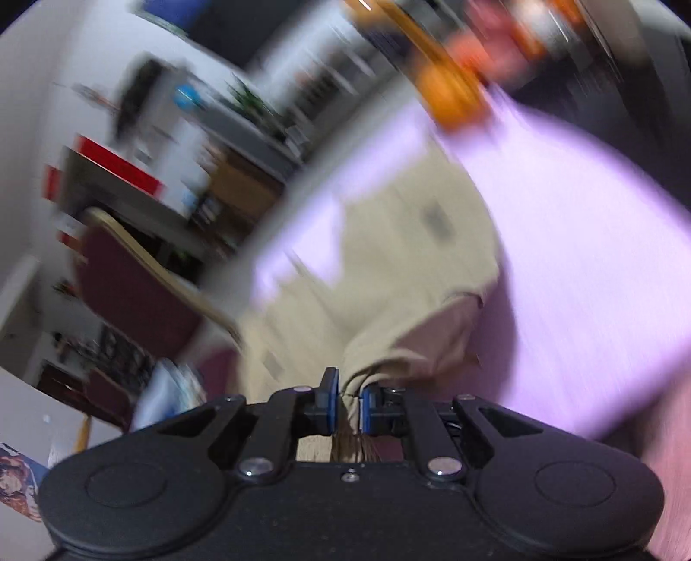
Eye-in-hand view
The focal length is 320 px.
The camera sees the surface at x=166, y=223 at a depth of 3.63 m.
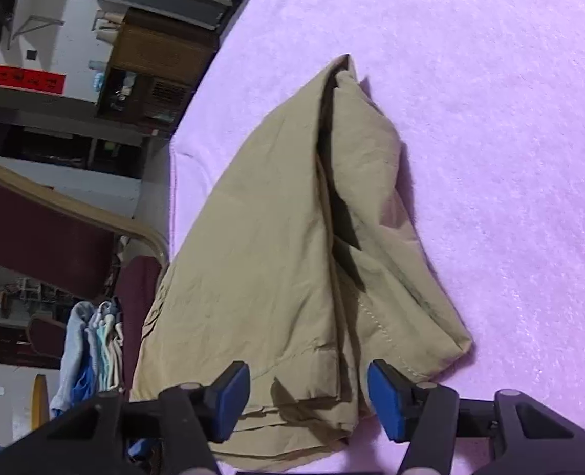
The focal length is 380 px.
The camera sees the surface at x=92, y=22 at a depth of 2.01 m.
